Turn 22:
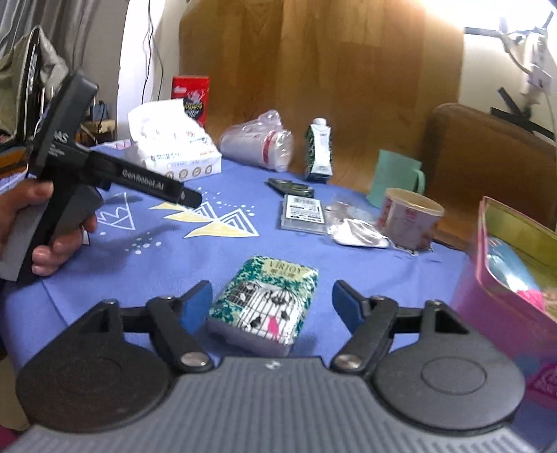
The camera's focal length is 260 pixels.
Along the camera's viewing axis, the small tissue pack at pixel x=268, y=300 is 0.132m out.
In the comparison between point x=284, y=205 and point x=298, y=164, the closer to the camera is point x=284, y=205.
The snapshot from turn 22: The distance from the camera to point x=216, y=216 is 0.302m.
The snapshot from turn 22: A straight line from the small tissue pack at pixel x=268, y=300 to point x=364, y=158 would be 0.472m long.
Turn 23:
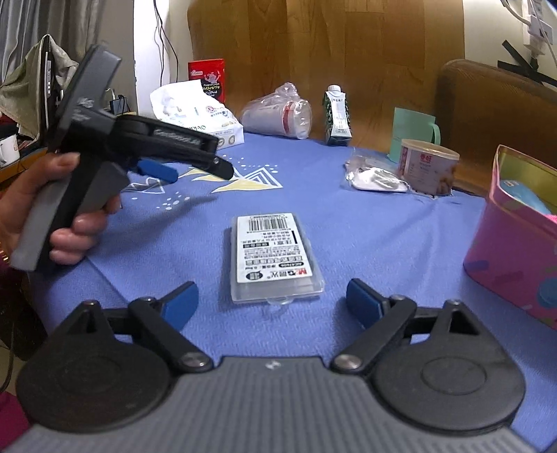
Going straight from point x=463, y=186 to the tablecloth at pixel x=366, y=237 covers 0.235m.
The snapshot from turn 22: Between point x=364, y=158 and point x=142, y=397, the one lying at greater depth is point x=364, y=158.
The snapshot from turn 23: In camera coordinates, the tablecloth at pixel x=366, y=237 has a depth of 0.198m.
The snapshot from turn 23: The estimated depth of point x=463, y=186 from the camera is 0.297m.
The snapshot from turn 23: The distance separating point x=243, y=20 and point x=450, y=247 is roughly 0.709m.
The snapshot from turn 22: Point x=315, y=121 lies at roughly 0.508m from the camera.
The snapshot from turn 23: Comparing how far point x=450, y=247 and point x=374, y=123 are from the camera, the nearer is point x=450, y=247.
